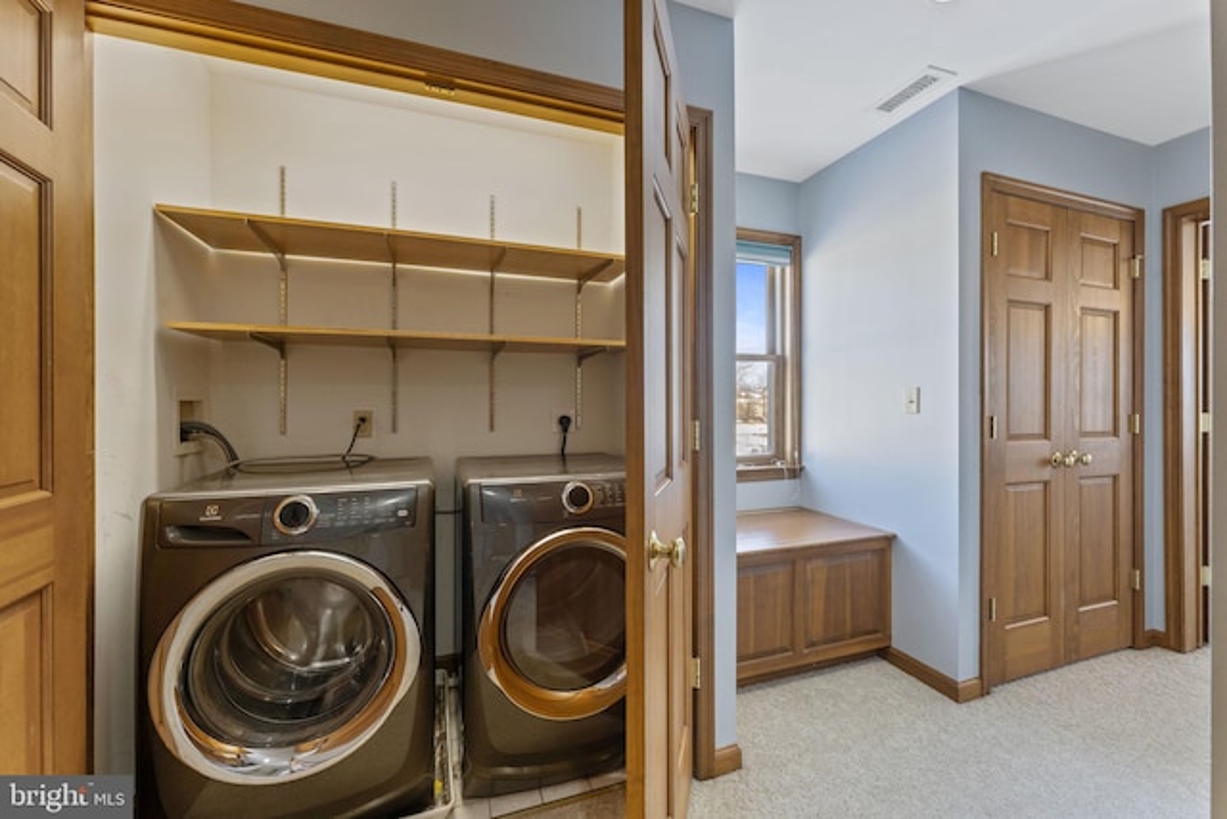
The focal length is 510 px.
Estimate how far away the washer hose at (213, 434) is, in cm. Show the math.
Endpoints: (179, 430), (240, 459)
Real size ≈ 23.0 cm
Size in the image = √((240 - 179)² + (459 - 430)²) = 68 px
Distance = focal length × real size / size in the image = 510 × 23.0 / 68 = 172.5 cm
